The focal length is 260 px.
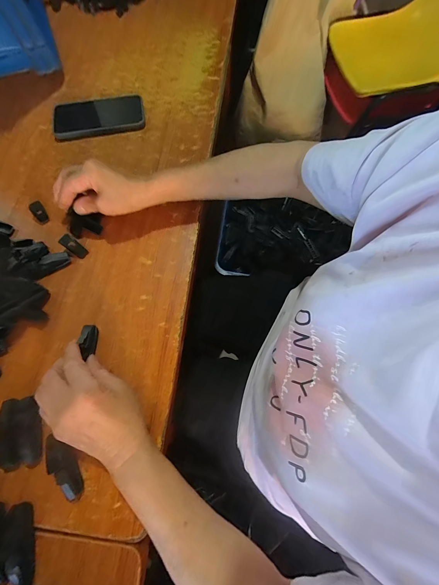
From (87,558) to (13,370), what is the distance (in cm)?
23.3

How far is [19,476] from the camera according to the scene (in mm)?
304

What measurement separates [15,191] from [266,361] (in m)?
0.500

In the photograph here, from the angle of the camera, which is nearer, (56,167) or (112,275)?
(112,275)

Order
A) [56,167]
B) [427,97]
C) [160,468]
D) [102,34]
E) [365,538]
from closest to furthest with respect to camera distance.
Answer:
[365,538], [160,468], [56,167], [102,34], [427,97]

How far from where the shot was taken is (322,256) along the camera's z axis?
2.510ft

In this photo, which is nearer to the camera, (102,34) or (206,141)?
(206,141)

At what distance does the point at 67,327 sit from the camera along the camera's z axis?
361 mm

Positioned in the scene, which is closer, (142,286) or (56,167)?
(142,286)

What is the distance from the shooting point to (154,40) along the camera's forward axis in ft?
1.788

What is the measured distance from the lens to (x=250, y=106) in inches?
37.43

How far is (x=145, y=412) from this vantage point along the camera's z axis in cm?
31.7

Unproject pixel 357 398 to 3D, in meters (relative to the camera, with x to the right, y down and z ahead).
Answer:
(0.115, 0.088, 0.217)

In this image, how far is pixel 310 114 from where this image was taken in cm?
98.6

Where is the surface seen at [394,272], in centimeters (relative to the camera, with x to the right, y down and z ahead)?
(14.5, -1.6, 21.4)

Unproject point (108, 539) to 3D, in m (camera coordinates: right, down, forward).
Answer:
(-0.120, 0.267, 0.280)

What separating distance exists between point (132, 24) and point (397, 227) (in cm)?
71.5

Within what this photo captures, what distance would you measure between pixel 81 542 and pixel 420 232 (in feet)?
1.464

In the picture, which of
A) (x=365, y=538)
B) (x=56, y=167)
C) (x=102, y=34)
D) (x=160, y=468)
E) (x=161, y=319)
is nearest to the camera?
(x=365, y=538)

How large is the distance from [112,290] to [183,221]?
154 millimetres

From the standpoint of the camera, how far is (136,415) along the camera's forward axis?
289 mm

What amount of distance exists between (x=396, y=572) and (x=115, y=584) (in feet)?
0.918

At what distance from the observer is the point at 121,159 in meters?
0.453
